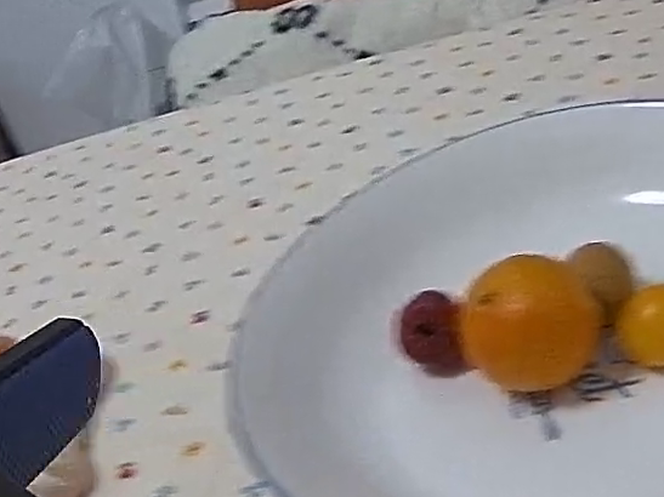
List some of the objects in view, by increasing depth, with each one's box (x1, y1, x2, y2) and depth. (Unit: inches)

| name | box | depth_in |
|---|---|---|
| orange fruit | [458, 253, 602, 393] | 9.9 |
| small yellow fruit | [566, 242, 635, 320] | 10.9 |
| dark red fruit | [398, 290, 466, 376] | 11.3 |
| clear plastic bag | [41, 4, 166, 142] | 65.8 |

